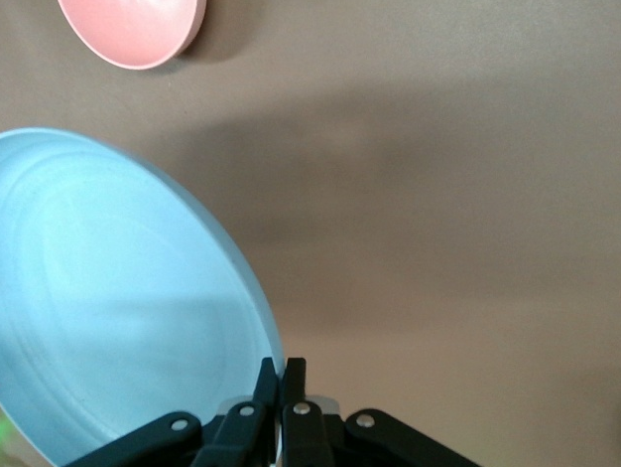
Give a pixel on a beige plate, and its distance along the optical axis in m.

Not found.

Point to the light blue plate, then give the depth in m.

(109, 305), 0.188 metres

